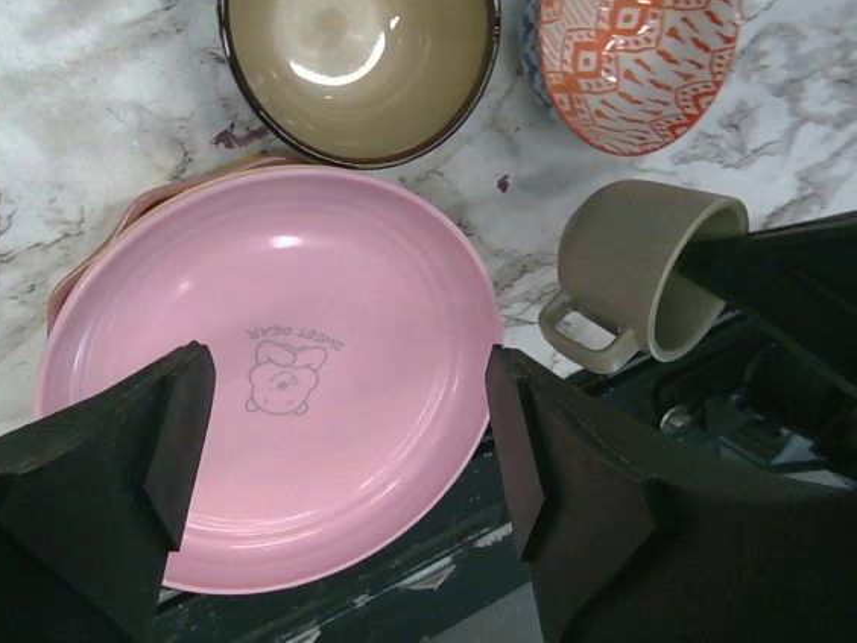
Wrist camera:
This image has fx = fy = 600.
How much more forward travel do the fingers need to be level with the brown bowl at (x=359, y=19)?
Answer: 18.5 cm
